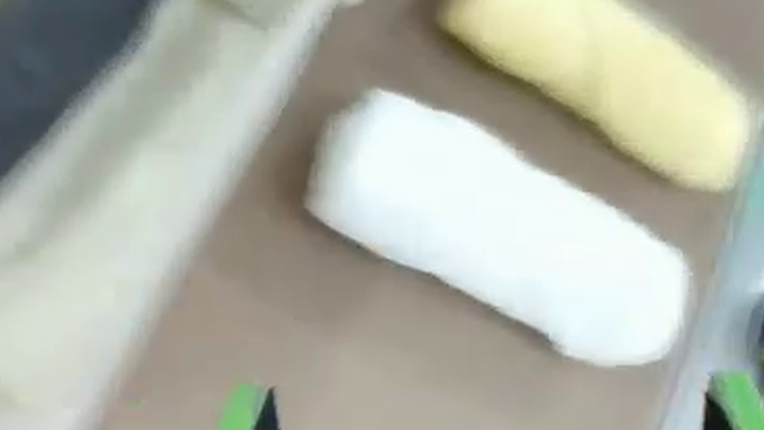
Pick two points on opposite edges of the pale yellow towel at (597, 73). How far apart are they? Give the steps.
Actual size ≈ 8.2 cm
Edge pixels: (572, 113), (641, 9)
Size in pixels = sqrt((641 - 572)^2 + (113 - 9)^2) = 125 px
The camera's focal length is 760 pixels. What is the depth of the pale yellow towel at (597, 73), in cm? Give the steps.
Distance = focal length * actual size / size in pixels = 760 * 8.2 / 125 = 49.9 cm
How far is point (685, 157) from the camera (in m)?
0.490
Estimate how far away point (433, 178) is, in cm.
37.5
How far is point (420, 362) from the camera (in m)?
0.420
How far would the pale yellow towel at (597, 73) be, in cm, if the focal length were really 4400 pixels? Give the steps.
Distance = focal length * actual size / size in pixels = 4400 * 8.2 / 125 = 288.6 cm
